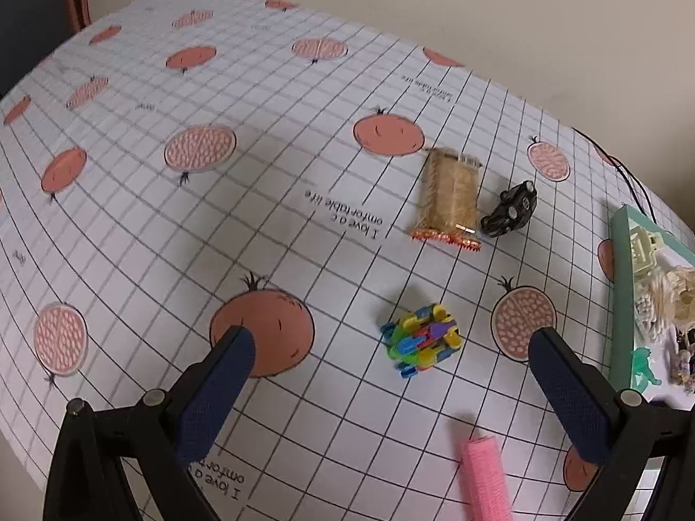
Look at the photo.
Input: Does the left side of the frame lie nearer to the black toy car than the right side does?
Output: No
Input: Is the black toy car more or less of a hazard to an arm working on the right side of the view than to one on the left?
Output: More
